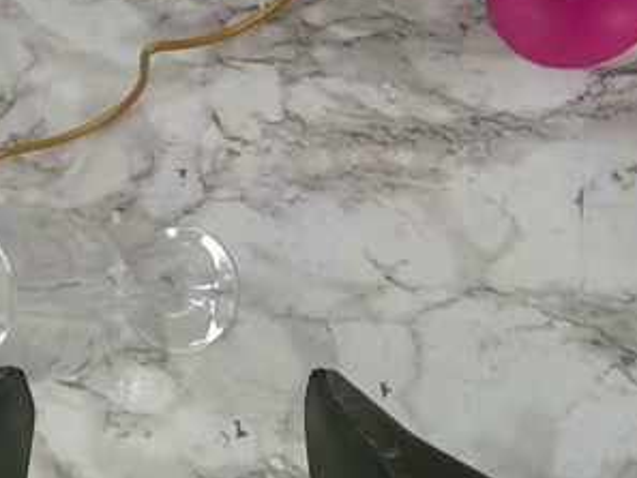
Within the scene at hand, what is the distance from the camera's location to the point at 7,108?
482mm

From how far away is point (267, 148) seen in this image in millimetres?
432

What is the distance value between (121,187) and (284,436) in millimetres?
161

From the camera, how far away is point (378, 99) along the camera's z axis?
41.5 centimetres

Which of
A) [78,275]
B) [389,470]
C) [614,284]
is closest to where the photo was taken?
[389,470]

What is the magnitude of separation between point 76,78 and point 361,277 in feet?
0.655

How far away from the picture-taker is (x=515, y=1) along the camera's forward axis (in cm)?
38.8

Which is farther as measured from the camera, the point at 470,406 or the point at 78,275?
the point at 470,406

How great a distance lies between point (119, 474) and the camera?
1.473 feet

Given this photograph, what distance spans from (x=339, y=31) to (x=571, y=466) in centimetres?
22.9

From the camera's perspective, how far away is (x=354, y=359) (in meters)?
0.413

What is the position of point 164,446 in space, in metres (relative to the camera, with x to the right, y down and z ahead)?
(-0.083, 0.112, 0.441)

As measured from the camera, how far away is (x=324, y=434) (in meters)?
0.123

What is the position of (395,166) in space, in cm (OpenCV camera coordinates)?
(3.5, -3.4, 41.2)

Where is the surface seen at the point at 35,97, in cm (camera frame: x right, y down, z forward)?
(-16.5, -8.3, 47.6)

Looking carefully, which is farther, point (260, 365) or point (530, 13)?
point (260, 365)

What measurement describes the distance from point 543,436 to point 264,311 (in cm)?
14.3

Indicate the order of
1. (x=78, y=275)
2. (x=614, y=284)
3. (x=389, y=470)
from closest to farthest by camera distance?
1. (x=389, y=470)
2. (x=78, y=275)
3. (x=614, y=284)

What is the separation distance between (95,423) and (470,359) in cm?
20.7

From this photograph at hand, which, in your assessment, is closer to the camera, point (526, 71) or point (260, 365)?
point (526, 71)

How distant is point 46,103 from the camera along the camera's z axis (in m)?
0.474

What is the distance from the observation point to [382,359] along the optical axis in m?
0.409

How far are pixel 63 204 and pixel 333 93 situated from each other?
0.546ft
